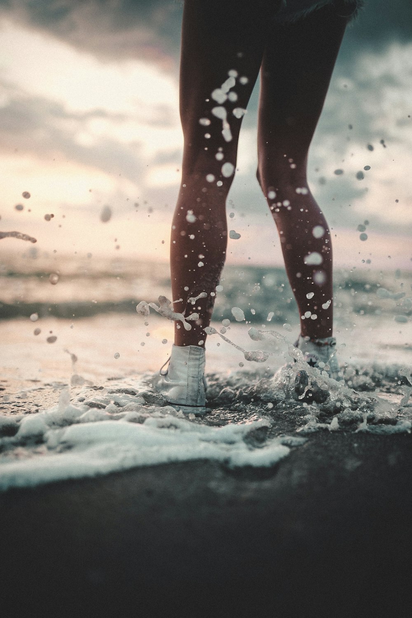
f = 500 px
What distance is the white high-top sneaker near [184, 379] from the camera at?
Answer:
about 41.2 in
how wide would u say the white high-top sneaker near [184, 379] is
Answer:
about 4.1 in
